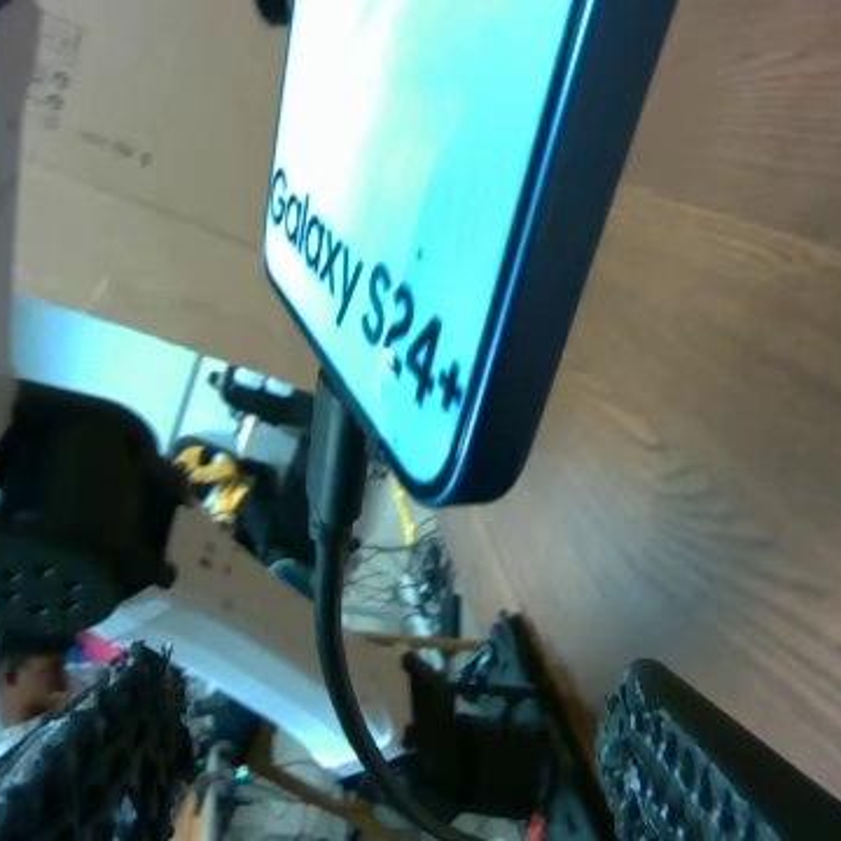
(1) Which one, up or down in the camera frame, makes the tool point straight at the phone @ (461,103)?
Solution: up
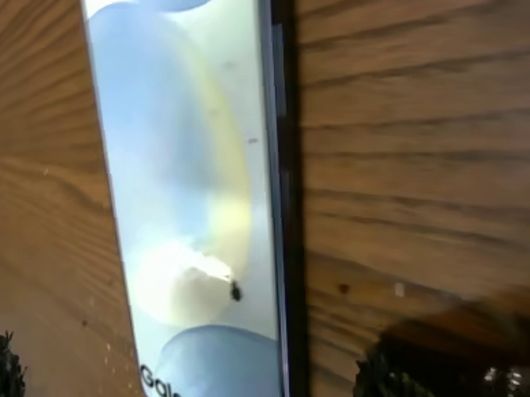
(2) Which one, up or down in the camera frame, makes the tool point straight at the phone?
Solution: up
